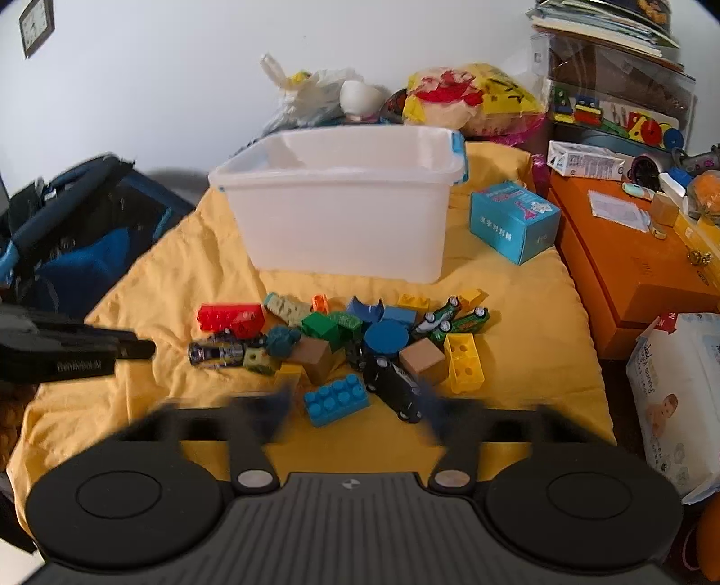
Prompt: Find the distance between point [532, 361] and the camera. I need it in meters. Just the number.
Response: 0.26

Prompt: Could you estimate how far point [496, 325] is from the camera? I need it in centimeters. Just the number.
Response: 29

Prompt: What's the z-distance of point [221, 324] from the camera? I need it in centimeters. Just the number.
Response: 31

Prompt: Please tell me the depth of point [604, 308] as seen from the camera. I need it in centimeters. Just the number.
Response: 26

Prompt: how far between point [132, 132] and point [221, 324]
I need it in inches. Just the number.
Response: 36

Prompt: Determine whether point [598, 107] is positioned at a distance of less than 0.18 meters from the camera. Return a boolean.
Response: false

